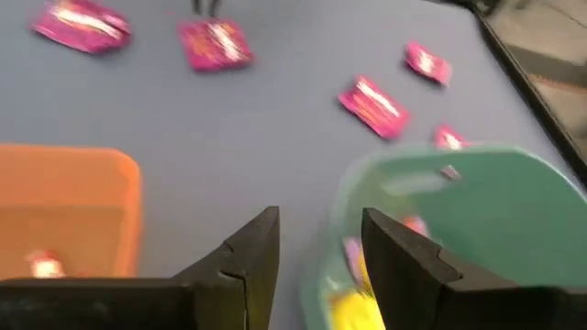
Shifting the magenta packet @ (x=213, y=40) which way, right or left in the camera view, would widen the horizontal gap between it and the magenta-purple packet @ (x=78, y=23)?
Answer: right
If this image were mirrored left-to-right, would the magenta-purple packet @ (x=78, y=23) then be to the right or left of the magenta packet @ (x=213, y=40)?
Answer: right
